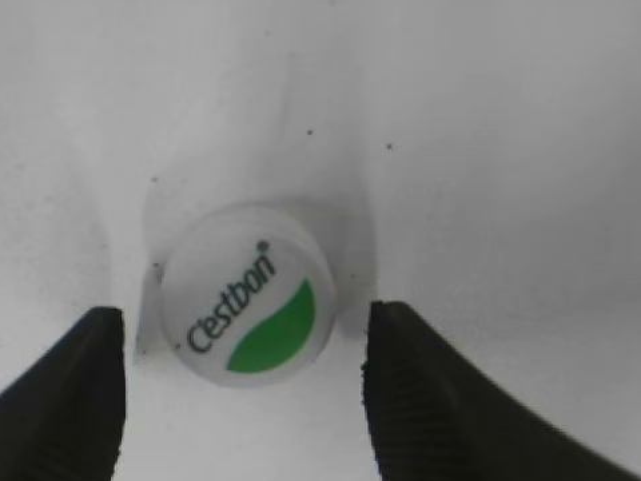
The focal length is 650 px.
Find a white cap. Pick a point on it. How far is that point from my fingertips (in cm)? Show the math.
Where the fingertips would meet: pixel (249, 355), depth: about 12.1 cm
White cap: pixel (246, 311), depth: about 10.6 cm
Forward = object depth - fingertip depth = 10.6 - 12.1 = -1.5 cm
Right of the fingertips: about 0.0 cm
Down from the fingertips: about -1.0 cm
Total distance = sqrt(forward^2 + right^2 + down^2) = sqrt((-1.5)^2 + 0.0^2 + (-1.0)^2) = 1.8 cm
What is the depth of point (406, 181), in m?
0.11
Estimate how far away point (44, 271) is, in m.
0.12
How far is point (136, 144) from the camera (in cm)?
11.2
